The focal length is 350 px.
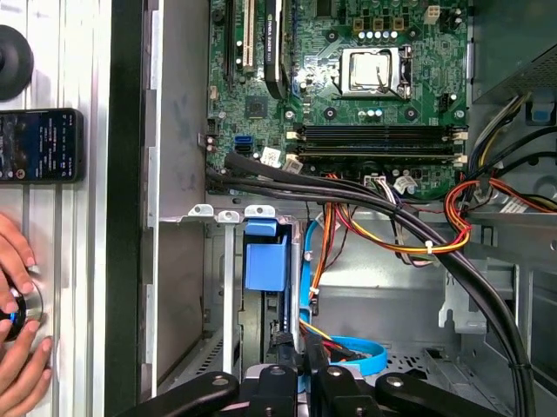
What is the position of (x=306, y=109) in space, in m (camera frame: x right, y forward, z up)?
(0.027, 0.329, 0.099)

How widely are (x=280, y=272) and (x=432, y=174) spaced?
0.203 m

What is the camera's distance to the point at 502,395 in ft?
0.820

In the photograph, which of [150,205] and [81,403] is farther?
[81,403]

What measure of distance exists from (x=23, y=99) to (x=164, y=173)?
0.258 meters

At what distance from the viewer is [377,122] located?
32.3 cm

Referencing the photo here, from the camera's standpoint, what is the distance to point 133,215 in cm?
18.4

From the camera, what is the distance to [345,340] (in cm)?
24.0

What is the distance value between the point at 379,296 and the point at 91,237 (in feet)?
1.021

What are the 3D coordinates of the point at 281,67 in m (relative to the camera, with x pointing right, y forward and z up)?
(0.002, 0.272, 0.115)

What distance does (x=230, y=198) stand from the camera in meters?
0.347

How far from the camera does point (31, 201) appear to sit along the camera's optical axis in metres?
0.381

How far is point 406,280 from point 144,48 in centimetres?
29.4

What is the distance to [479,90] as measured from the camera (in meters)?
0.309

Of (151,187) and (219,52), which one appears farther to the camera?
(219,52)

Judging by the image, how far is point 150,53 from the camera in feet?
0.619

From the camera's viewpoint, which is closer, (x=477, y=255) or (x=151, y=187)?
(x=151, y=187)
